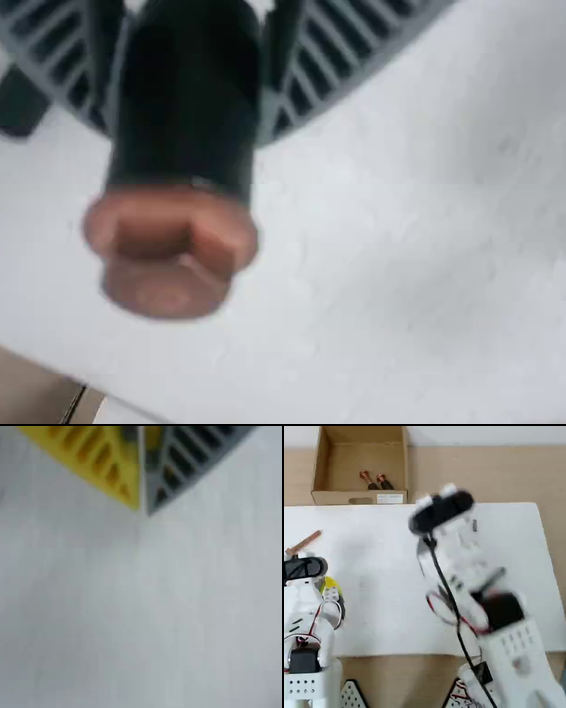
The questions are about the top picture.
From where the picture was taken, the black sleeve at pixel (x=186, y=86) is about 107mm away.
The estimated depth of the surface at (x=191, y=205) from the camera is 93mm.
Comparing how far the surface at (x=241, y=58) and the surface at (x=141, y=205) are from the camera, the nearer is the surface at (x=141, y=205).
